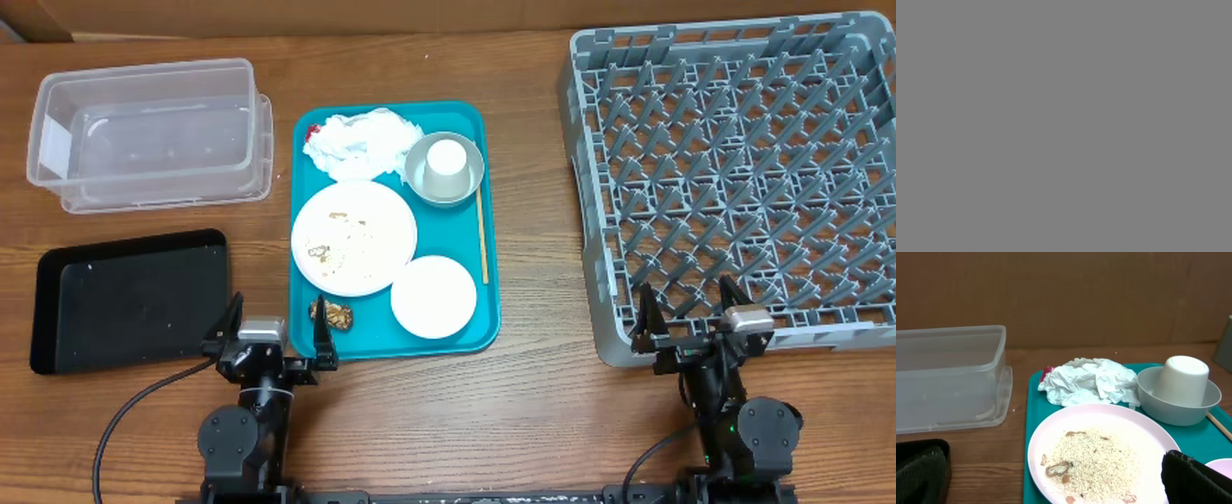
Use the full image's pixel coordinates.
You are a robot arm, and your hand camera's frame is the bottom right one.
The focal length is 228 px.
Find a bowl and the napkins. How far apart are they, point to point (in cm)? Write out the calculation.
Bowl: pixel (1178, 414), depth ≈ 31.4 cm
Napkins: pixel (1089, 381), depth ≈ 39.3 cm
Difference across the image ≈ 12.1 cm
Depth difference = 39.3 - 31.4 = 7.9 cm
Total distance = √(difference across the image² + depth difference²) = √(12.1² + 7.9²) = 14.5 cm
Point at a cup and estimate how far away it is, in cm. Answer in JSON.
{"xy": [1183, 378], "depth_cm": 31.2}
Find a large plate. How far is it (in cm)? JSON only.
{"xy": [1153, 445], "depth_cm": 29.3}
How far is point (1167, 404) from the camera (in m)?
0.311
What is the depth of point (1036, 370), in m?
0.506
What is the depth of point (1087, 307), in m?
0.565
